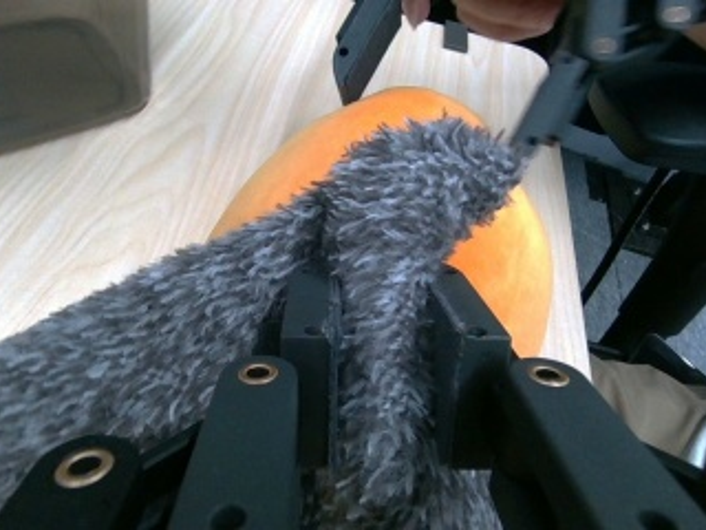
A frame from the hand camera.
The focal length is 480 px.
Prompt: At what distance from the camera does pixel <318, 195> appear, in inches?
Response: I'd say 4.2 in.

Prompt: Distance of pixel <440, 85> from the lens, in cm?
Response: Its depth is about 36.8 cm.

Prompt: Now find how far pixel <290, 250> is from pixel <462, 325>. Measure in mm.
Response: My estimate is 40 mm.

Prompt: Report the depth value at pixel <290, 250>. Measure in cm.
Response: About 10.1 cm.

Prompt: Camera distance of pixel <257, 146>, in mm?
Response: About 289 mm from the camera.

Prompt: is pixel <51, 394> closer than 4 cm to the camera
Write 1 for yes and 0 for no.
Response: 0

